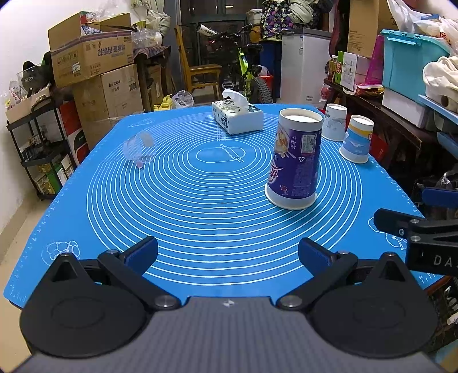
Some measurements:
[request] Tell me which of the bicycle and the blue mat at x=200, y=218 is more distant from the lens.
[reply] The bicycle.
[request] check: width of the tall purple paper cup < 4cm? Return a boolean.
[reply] False
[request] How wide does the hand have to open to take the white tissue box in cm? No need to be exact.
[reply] About 9cm.
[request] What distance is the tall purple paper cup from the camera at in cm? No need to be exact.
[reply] About 25cm.
